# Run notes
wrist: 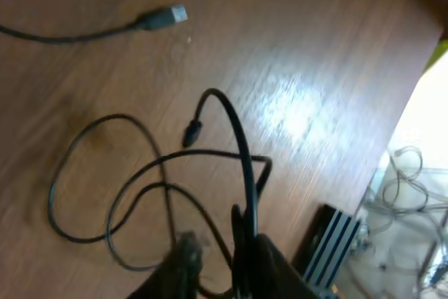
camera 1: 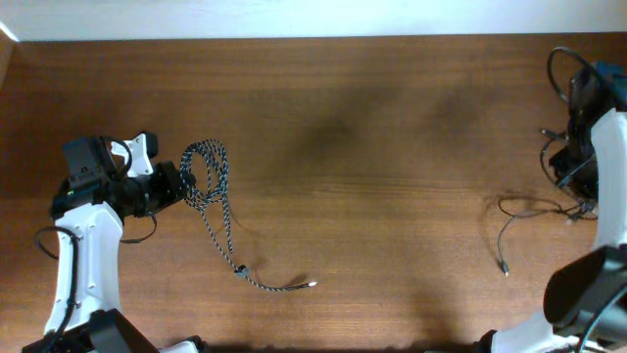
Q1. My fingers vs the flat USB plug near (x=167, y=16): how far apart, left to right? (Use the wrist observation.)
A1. Left by 5.8 centimeters

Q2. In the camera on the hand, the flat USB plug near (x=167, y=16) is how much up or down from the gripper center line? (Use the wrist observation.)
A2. Up by 7.3 centimeters

